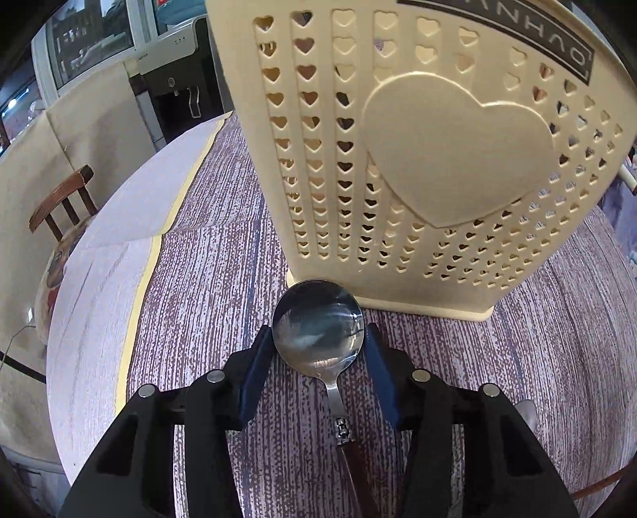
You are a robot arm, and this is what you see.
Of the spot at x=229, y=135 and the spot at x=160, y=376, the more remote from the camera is the spot at x=229, y=135.
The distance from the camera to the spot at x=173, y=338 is 12.8 centimeters.
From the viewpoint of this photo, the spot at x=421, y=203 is 6.8 centimeters away.
